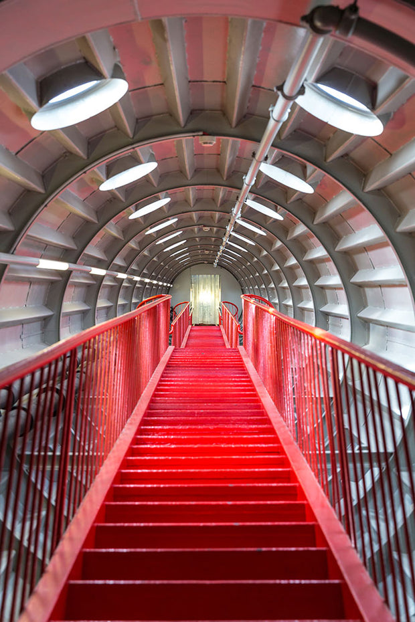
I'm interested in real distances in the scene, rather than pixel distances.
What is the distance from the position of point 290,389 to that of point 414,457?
378cm

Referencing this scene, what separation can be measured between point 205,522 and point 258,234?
38.3ft

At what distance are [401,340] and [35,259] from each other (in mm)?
6799

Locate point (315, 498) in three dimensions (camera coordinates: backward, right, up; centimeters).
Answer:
(-261, 76, -132)

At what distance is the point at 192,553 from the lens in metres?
2.16

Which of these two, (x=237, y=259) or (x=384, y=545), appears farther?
(x=237, y=259)

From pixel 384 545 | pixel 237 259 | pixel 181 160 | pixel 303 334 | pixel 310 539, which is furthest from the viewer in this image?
pixel 237 259

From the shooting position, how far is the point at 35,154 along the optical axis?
17.9 ft

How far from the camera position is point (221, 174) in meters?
8.22

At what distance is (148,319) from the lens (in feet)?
17.0

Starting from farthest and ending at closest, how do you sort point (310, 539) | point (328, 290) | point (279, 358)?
point (328, 290), point (279, 358), point (310, 539)

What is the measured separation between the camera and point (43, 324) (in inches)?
351

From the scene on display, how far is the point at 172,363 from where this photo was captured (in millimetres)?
7078

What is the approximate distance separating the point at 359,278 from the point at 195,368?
4.19 meters

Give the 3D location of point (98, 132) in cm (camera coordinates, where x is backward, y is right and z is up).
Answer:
(-571, -168, 275)

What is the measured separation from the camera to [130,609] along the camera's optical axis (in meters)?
1.90

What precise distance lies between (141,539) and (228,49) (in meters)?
4.96

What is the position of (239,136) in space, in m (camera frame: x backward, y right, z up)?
(-5.64, 0.48, 2.65)

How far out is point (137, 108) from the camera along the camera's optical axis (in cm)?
535

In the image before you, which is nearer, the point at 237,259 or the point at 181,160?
the point at 181,160

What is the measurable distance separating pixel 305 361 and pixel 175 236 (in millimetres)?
12841

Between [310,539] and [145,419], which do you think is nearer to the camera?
[310,539]

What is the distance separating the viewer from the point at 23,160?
5.35m
